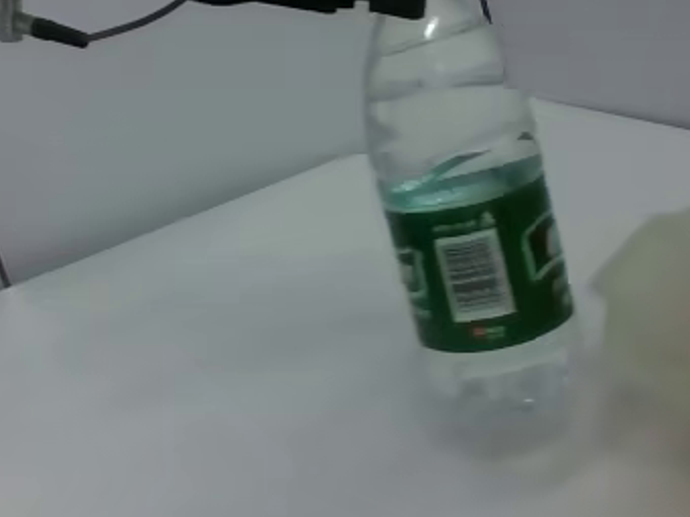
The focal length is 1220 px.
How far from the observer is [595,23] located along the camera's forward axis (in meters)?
0.815

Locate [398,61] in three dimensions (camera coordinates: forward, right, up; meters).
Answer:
(0.414, 0.018, 0.067)

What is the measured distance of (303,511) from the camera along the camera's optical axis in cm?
48.5

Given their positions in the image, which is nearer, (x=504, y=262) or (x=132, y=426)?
(x=504, y=262)

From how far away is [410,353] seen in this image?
587 millimetres

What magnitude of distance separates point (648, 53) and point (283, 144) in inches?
10.78

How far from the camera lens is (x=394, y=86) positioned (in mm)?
418

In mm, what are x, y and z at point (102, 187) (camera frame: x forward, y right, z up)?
(861, -171, 50)

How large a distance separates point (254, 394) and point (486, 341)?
7.35 inches

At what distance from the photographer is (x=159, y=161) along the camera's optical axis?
87.2cm

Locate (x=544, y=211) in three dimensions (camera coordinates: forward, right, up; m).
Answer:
(0.432, 0.070, 0.016)

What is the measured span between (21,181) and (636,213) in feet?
1.364

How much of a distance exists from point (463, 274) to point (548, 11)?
47.9 centimetres

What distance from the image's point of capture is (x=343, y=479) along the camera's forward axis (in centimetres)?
49.9

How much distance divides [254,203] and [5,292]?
18.3 centimetres

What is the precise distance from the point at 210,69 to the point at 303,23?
77 millimetres

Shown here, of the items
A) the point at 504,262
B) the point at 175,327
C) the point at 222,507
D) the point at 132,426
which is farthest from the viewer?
the point at 175,327

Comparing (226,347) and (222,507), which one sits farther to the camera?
(226,347)

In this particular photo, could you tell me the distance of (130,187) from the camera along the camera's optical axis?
2.851 feet

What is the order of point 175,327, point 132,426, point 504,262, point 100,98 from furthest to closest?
point 100,98 > point 175,327 > point 132,426 > point 504,262

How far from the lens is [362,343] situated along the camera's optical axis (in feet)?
2.012

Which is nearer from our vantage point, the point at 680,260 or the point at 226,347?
the point at 680,260

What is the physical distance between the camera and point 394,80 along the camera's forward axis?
0.417 metres
